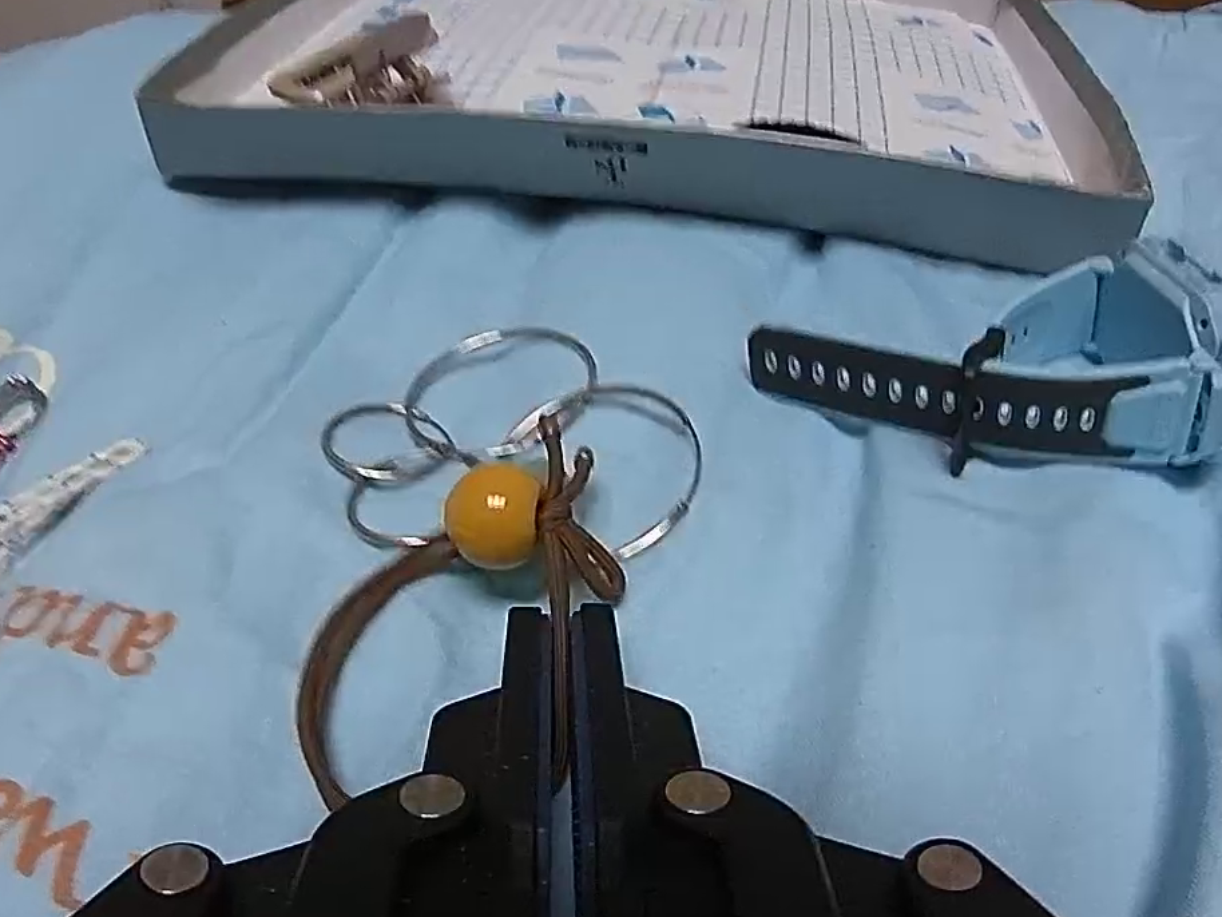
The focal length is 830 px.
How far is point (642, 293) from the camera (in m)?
0.214
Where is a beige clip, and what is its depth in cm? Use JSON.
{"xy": [364, 70], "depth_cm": 26.7}
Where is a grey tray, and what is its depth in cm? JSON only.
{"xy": [618, 177], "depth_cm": 23.4}
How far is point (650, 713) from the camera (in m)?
0.095
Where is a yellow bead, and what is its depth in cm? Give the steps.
Position in the image: (494, 511)
Opposite edges: (494, 463), (494, 571)
Size in pixels = 571 − 463 = 108 px
Actual size ≈ 1.8 cm
Depth = focal length × actual size ÷ size in pixels = 830 × 1.8 ÷ 108 = 13.8 cm
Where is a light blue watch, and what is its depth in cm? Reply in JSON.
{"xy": [1113, 390], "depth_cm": 13.1}
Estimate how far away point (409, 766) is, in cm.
11.2
